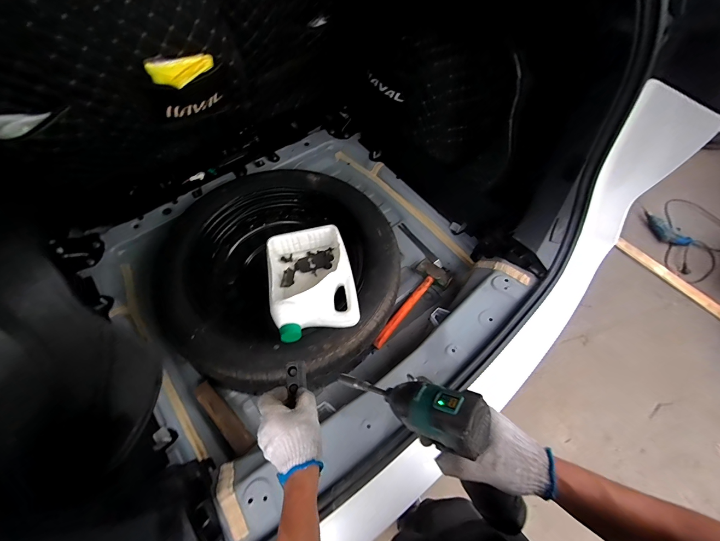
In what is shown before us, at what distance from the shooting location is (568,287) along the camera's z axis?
3.085 feet

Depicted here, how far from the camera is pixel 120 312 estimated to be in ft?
2.869

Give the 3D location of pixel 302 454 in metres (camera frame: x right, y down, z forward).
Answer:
(-0.076, 0.241, 0.417)

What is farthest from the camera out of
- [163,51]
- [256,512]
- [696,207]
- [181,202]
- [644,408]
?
[696,207]

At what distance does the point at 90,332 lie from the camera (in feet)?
1.280

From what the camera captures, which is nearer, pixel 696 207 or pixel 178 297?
pixel 178 297

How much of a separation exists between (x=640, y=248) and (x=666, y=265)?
15.7cm

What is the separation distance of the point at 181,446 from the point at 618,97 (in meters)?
1.152

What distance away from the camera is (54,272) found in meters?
0.357

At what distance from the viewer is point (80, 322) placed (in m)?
0.378

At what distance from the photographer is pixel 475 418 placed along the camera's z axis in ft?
1.058

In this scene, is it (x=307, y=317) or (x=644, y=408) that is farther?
(x=644, y=408)

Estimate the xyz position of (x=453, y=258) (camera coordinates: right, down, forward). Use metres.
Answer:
(0.302, -0.038, 1.025)

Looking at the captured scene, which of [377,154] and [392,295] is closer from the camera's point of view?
[392,295]

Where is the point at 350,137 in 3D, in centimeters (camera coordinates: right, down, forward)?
(-3.5, -52.0, 124.3)

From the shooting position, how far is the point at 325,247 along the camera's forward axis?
95.1 centimetres

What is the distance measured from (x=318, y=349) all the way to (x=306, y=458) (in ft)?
1.067

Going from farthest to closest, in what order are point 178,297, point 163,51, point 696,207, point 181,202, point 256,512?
point 696,207
point 181,202
point 178,297
point 163,51
point 256,512

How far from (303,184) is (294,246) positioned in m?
0.208

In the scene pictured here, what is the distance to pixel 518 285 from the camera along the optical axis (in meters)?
0.784

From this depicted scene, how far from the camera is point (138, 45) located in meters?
0.597

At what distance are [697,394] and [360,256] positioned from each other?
71.80 inches

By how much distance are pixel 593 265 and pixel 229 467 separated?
1.036 meters
